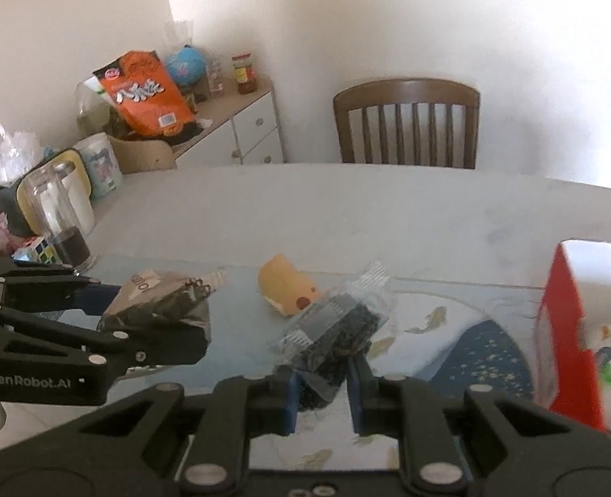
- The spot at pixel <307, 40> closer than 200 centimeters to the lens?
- Yes
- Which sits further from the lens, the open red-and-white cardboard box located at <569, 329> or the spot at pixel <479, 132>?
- My answer is the spot at pixel <479, 132>.
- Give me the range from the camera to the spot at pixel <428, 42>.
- The camera is 107.5 centimeters from the spot at pixel <428, 42>.
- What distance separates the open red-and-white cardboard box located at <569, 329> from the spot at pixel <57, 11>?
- It's about 125.0 centimeters.
